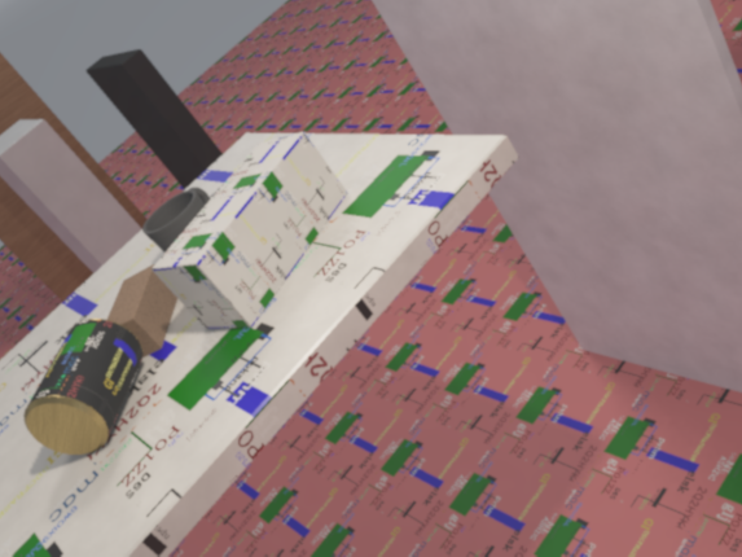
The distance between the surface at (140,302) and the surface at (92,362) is 10.1 cm.
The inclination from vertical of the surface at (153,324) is 0°.
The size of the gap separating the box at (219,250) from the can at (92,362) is 5.7 cm.
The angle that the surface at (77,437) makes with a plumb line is 0°.
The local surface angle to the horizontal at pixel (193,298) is 90°.
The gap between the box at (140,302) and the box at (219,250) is 5.6 cm.
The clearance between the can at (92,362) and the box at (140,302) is 0.8 cm.
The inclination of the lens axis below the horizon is 29°.
